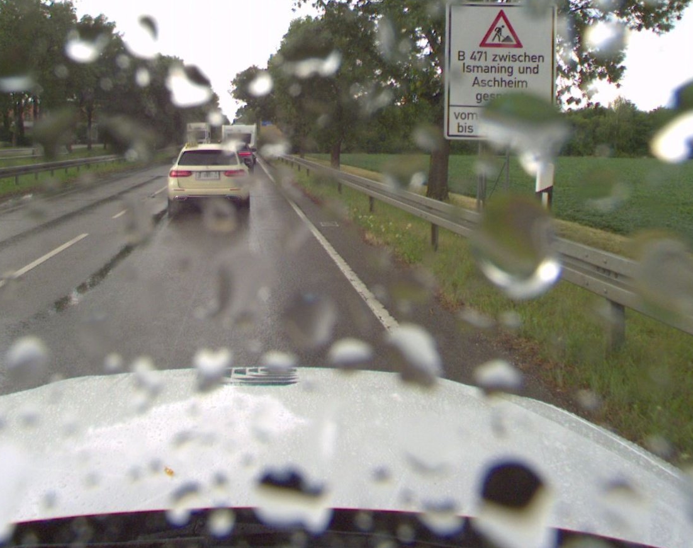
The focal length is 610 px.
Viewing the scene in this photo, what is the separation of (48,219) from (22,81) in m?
31.4

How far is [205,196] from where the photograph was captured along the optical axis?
40.3 ft

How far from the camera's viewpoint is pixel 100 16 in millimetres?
50396

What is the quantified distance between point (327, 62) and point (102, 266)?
1064 inches

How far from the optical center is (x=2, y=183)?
60.3 feet

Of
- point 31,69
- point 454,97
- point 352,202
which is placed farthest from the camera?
point 31,69

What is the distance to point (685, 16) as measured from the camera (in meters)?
17.5

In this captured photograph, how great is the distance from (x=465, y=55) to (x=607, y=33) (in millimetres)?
8871

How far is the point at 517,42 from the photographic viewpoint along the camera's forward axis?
11221 millimetres

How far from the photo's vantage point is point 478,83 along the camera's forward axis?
1111cm

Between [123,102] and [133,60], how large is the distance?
4.28 metres

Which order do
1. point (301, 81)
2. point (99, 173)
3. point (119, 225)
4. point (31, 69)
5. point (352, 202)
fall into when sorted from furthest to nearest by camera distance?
point (31, 69) → point (301, 81) → point (99, 173) → point (352, 202) → point (119, 225)

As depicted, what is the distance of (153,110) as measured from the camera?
5392cm

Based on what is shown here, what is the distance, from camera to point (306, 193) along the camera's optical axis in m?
17.2

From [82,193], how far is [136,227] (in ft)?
24.7

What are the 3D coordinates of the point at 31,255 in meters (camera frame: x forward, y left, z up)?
(7.67, 4.20, 0.17)

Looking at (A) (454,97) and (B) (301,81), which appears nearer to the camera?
(A) (454,97)

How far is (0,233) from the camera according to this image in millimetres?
9456

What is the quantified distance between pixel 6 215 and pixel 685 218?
22.6 m

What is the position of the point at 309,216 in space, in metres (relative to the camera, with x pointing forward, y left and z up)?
(12.12, 0.78, 1.11)

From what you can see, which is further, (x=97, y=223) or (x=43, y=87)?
(x=43, y=87)

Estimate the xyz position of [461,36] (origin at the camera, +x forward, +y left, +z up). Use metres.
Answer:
(11.08, -2.07, 4.25)

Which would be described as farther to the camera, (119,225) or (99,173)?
(99,173)
